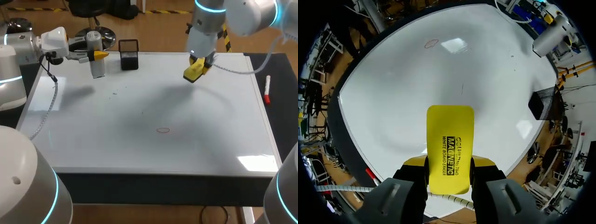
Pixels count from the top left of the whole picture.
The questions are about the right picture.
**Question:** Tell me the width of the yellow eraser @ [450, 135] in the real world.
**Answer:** 4.3 centimetres, roughly.

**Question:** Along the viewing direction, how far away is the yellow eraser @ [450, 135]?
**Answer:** Depth: 8.9 centimetres.

